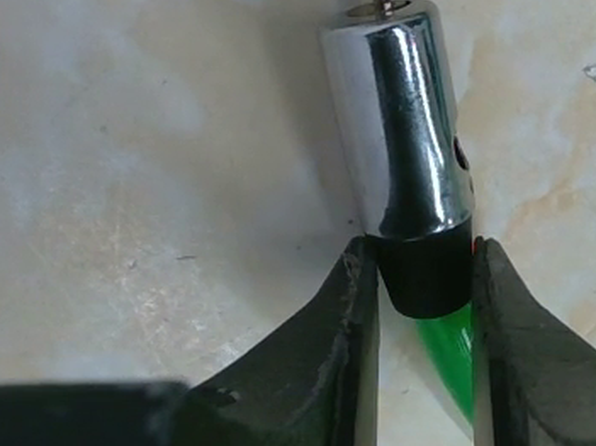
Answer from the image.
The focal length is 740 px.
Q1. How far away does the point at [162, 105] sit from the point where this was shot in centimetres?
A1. ~14.4cm

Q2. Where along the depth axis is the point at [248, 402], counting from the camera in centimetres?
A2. ~7.7cm

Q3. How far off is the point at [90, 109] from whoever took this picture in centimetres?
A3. ~14.4cm

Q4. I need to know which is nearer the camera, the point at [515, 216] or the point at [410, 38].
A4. The point at [410, 38]

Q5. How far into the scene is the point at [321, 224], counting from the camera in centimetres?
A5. ~15.2cm

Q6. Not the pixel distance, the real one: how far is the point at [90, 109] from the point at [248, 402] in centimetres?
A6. ~8.5cm

